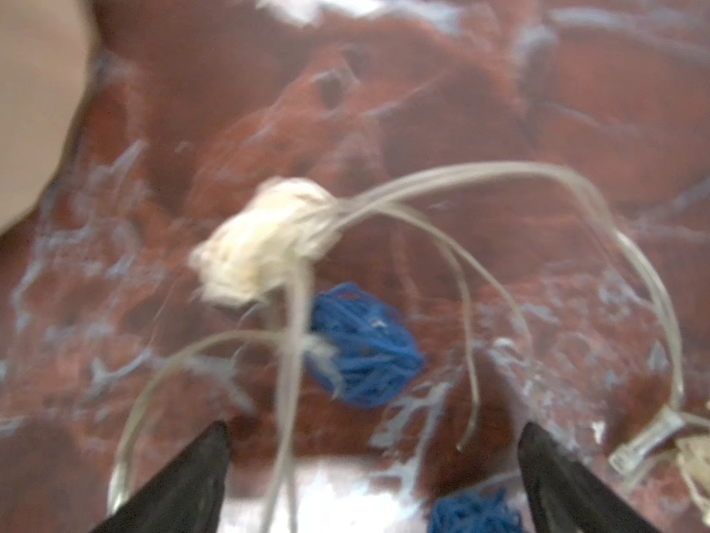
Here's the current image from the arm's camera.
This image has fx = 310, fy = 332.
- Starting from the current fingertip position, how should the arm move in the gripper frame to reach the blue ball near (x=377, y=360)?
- right by 0.0 inches; up by 0.8 inches; forward by 0.4 inches
